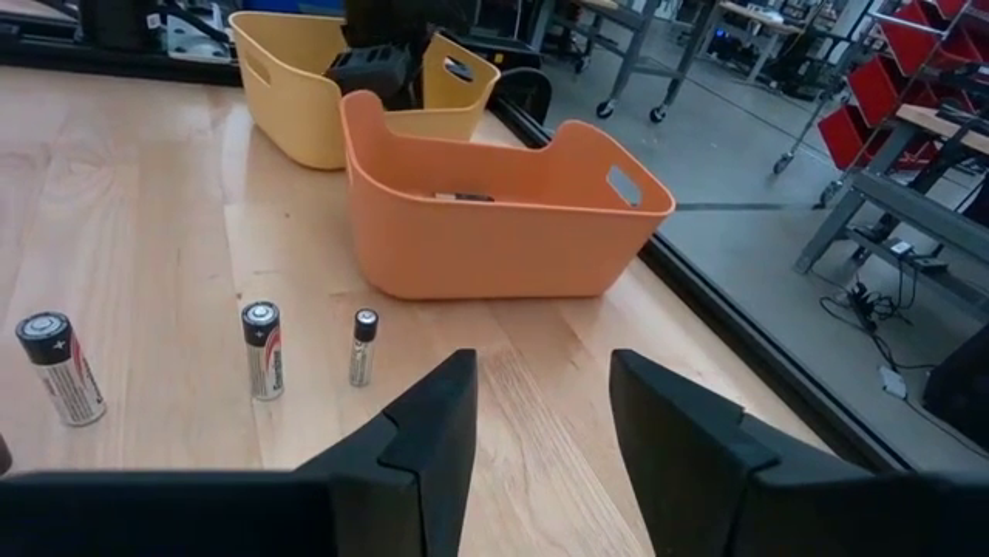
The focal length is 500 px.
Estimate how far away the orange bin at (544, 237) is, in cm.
31.0
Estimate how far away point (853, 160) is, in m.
3.193
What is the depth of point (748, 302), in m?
2.144
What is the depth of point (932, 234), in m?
2.156
